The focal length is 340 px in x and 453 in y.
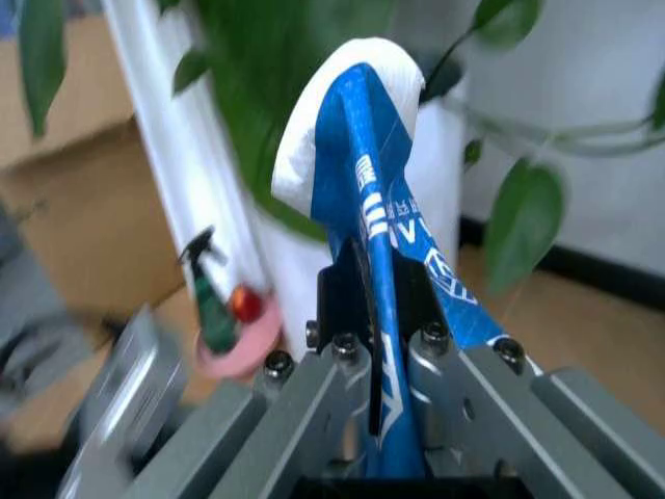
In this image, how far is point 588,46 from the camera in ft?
1.964

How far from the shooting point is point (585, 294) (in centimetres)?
71.3

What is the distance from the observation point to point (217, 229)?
837mm

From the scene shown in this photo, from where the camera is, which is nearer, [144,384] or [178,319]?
[144,384]

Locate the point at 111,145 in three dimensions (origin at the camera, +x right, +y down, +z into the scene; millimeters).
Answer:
(-536, -195, 820)

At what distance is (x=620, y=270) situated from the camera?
2.272 ft

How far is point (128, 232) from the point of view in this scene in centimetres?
89.3

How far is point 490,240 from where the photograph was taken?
304mm

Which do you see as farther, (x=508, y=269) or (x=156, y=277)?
(x=156, y=277)

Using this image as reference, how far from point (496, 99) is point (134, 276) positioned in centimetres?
98.8

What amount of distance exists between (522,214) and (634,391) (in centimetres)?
48.2

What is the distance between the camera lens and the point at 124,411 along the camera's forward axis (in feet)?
0.535

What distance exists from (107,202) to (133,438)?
0.835 metres

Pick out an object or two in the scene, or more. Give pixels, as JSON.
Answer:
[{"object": "flattened blue-and-white carton", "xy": [375, 222]}]

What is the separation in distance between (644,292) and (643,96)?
29.8 centimetres

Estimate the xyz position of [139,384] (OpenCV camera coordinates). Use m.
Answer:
(-0.094, 0.050, 0.165)

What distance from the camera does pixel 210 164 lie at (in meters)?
0.775

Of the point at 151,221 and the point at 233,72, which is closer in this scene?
the point at 233,72
